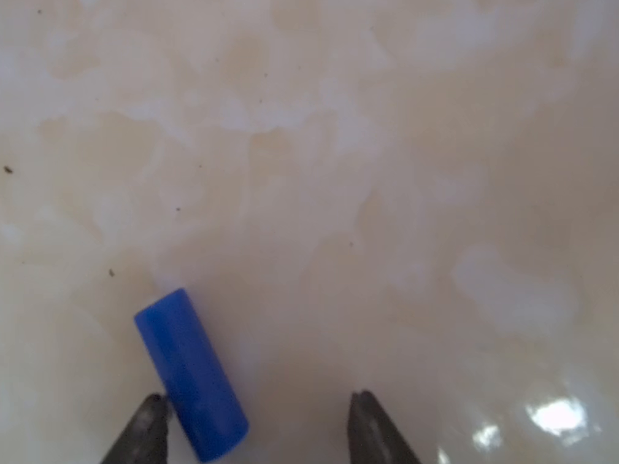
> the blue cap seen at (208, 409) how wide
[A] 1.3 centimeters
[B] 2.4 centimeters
[A]
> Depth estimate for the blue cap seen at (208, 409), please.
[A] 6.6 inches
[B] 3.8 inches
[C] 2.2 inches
[B]
